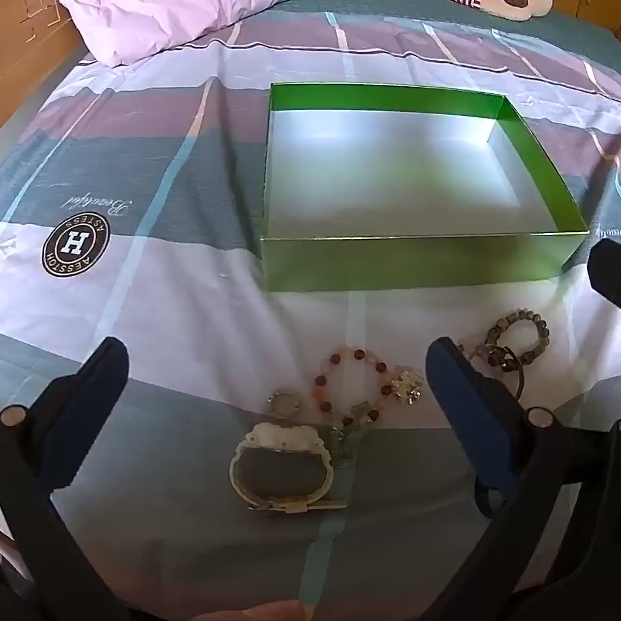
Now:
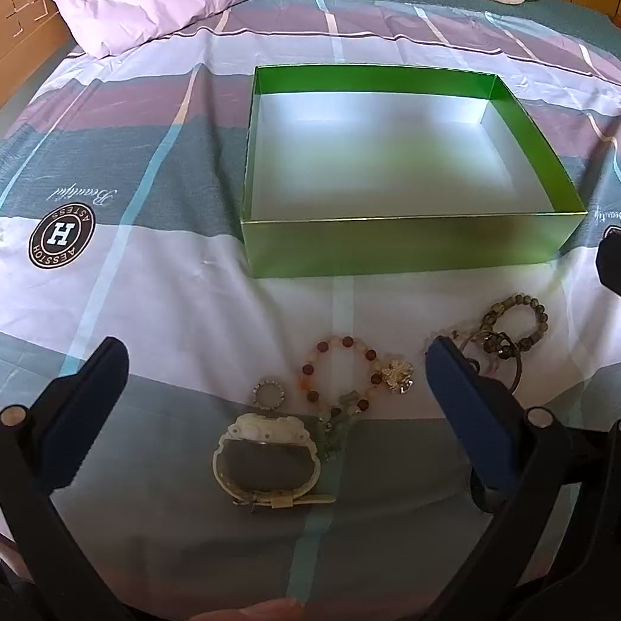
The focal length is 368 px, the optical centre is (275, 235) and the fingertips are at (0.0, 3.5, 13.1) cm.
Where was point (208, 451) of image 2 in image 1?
[226, 459]
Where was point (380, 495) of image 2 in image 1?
[389, 501]
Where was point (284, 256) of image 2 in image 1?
[300, 271]
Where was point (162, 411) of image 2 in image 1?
[180, 419]
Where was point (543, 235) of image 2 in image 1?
[546, 253]
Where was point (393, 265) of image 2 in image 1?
[404, 281]
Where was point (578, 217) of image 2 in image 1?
[581, 236]
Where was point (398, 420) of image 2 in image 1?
[407, 429]
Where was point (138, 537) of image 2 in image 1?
[156, 541]
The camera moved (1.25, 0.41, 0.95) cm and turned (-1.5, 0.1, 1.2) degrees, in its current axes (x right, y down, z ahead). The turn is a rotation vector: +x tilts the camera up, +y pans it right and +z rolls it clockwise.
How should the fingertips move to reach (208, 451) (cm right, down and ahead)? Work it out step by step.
Same point in image 1: (226, 459)
Lens distortion: too large to triangulate
Depth ≈ 20.9 cm
Right of the camera ≈ -4.4 cm
Down from the camera ≈ 14.2 cm
Offset = (right, down, depth) - fingertips = (-4.4, 14.2, 20.9) - (0.0, 3.5, 13.1) = (-4.4, 10.7, 7.8) cm
Between the fingers? no
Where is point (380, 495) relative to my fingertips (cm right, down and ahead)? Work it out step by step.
Same point in image 1: (389, 501)
Lens distortion: too large to triangulate
Depth ≈ 18.4 cm
Right of the camera ≈ 6.7 cm
Down from the camera ≈ 16.6 cm
Offset = (right, down, depth) - fingertips = (6.7, 16.6, 18.4) - (0.0, 3.5, 13.1) = (6.7, 13.1, 5.3) cm
Between the fingers? no
